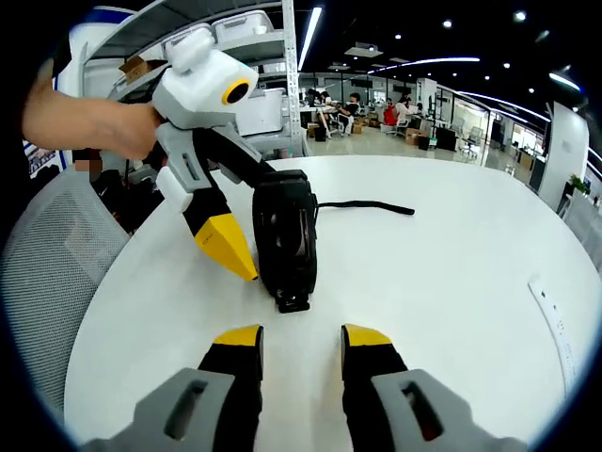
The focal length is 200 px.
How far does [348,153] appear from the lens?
9.721 feet

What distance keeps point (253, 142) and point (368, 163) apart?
2.147ft

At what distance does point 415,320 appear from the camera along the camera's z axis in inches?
5.18

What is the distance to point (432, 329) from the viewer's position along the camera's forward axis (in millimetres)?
122

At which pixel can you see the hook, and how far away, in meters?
(294,303), 0.144 meters

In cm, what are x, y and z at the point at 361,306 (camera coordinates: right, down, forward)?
(4.6, 5.9, 14.9)

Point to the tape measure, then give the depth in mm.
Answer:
(285, 235), 135 mm

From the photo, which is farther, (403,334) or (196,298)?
(196,298)

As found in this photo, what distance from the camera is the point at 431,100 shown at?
3.353 metres

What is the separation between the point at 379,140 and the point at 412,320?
4.386 m

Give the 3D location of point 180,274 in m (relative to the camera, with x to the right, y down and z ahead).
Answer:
(-0.137, 0.045, 0.184)

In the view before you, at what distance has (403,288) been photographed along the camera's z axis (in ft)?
0.519

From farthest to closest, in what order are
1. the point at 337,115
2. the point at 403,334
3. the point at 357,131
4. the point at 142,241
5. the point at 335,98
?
the point at 335,98 → the point at 357,131 → the point at 337,115 → the point at 142,241 → the point at 403,334

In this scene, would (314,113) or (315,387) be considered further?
(314,113)

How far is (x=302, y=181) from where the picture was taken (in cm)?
14.0

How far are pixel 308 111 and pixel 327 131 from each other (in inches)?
25.75

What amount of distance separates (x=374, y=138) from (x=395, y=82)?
2.705 m

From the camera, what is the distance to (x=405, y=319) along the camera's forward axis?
0.134 metres

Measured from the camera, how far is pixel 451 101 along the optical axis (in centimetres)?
347.1
